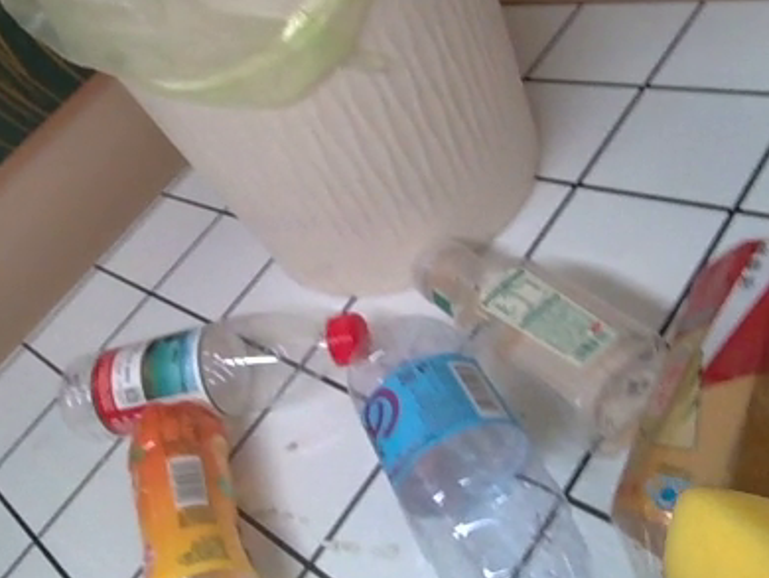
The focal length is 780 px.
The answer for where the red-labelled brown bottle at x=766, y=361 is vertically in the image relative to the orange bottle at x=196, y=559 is up.
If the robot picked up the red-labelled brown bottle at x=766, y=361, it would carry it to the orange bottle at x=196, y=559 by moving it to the left in the frame.
